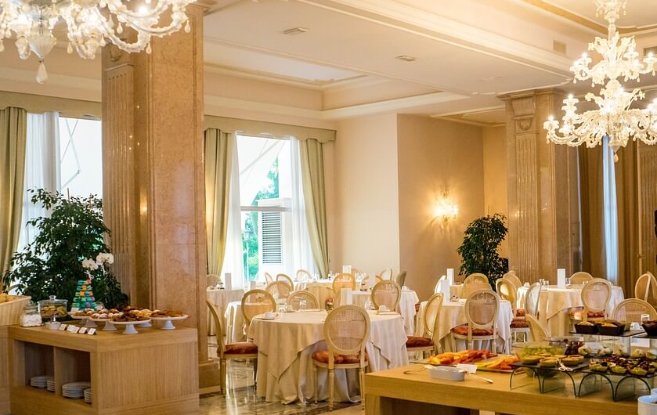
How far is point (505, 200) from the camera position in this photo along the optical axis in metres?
17.2

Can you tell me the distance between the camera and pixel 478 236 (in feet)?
49.2

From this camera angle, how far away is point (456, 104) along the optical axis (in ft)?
47.5

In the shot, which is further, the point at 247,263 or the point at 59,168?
the point at 247,263

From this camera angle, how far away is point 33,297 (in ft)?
24.5

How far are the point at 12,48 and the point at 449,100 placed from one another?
717 centimetres

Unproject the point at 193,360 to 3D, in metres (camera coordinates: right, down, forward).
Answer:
(-1.12, 1.27, 6.57)

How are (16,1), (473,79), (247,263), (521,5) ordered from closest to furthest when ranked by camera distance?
(16,1)
(521,5)
(473,79)
(247,263)

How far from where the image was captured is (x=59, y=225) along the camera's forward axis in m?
7.28

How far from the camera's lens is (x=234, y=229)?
14501 mm

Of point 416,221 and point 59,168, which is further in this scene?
point 416,221

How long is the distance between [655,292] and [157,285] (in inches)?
309

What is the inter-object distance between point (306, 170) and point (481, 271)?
3.91 meters

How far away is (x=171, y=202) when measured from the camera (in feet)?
24.3

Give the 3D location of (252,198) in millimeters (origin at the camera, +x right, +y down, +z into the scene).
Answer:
(-1448, -170, 15204)

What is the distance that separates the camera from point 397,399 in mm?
4292

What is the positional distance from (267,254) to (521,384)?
11.7 m

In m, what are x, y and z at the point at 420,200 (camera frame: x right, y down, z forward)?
(1.84, -0.15, 15.75)

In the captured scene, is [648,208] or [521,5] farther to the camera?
[648,208]

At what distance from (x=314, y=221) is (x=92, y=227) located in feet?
27.7

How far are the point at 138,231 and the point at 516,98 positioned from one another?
8011 millimetres

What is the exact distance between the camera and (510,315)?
33.0 feet

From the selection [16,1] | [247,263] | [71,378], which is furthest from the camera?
[247,263]
